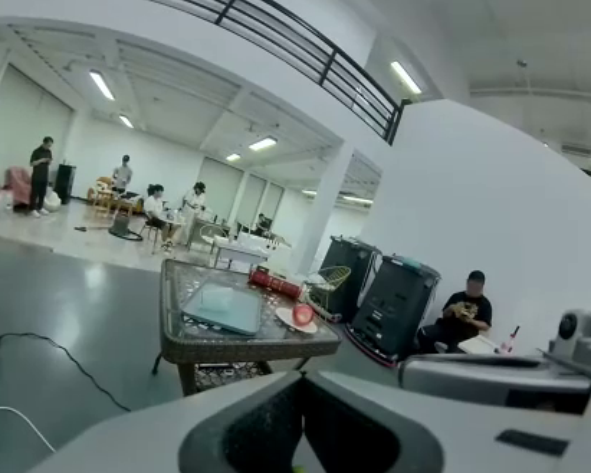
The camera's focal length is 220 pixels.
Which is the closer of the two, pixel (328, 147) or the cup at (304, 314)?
the cup at (304, 314)

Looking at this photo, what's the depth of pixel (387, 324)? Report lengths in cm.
192.5 centimeters

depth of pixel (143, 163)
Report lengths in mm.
4787 millimeters

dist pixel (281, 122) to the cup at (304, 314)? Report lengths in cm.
371.3 centimeters

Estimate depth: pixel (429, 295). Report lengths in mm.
1930 millimeters

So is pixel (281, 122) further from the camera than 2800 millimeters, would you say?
yep

